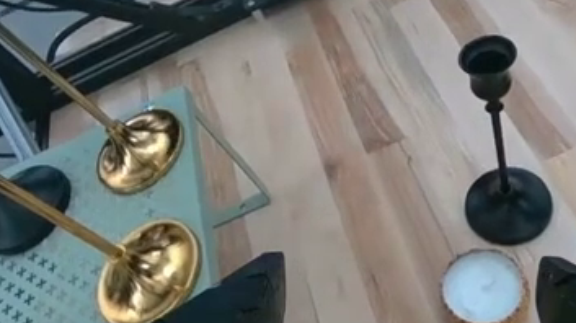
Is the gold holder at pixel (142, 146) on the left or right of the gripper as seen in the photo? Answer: Left.
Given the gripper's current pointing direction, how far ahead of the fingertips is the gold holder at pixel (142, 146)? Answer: 24.0 cm.
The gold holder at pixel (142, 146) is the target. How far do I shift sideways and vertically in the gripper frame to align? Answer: Left by 15.8 cm, down by 4.1 cm.
